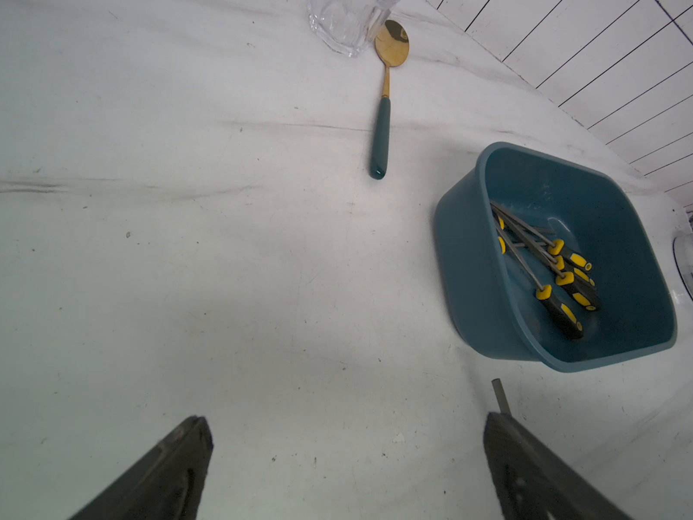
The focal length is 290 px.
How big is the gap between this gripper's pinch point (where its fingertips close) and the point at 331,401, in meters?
0.092

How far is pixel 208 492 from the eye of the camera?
14.1cm

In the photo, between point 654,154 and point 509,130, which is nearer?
point 509,130

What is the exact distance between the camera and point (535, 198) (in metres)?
0.312

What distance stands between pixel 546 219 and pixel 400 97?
0.210 m

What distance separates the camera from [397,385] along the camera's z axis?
0.205 meters

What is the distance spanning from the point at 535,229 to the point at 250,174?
0.297 metres

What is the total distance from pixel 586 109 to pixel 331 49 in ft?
1.538

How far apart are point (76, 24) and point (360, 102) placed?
0.664ft

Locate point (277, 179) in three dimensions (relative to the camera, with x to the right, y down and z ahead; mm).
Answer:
(-50, -54, 208)

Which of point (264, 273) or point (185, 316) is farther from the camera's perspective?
point (264, 273)

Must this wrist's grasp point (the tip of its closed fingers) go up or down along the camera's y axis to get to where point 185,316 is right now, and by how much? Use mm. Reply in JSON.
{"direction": "up", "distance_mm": 21}

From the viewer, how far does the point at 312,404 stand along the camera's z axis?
0.175 m

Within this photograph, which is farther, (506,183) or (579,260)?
(579,260)

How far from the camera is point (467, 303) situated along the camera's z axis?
8.58 inches

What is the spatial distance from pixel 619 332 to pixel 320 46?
15.52 inches

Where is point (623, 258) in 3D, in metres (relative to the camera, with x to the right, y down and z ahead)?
(0.292, -0.002, 0.318)

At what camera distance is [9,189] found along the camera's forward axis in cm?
13.8

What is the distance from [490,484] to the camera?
0.216 m

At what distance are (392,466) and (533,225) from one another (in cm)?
27.7

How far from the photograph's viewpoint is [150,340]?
5.80 inches

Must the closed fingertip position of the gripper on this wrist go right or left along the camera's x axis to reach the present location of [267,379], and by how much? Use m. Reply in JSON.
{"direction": "left", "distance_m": 0.043}

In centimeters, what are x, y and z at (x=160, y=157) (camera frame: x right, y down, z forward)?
(-11.4, -5.9, 17.5)

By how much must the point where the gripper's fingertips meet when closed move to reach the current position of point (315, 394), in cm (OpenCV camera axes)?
(-1.7, 2.6, 8.3)

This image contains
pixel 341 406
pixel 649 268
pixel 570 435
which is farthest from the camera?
pixel 649 268

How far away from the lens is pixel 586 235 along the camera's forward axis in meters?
0.344

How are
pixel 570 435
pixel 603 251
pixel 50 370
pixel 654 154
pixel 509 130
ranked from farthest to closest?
pixel 654 154
pixel 509 130
pixel 603 251
pixel 570 435
pixel 50 370
